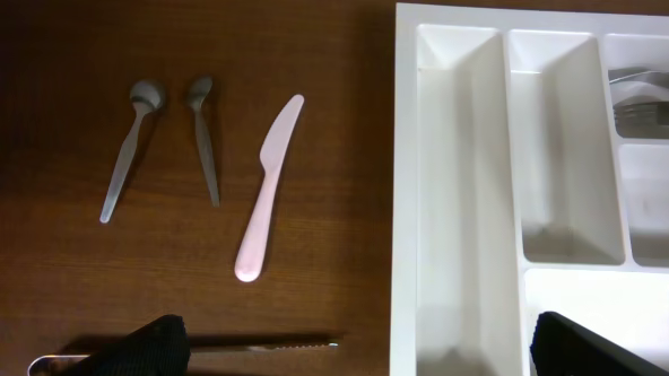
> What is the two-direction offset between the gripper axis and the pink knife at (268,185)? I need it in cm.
left: 8cm, then down: 5cm
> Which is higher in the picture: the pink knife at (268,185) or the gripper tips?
the pink knife at (268,185)
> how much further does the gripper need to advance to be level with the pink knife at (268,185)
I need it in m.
0.22m
